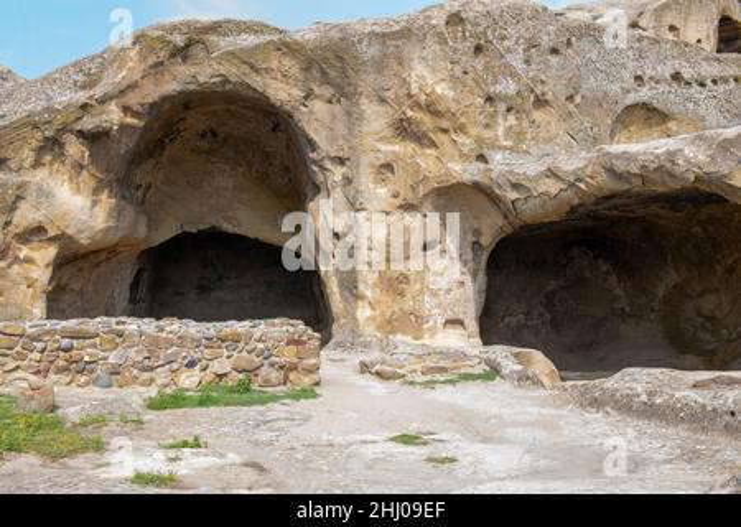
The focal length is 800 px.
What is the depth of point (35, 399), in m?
7.055
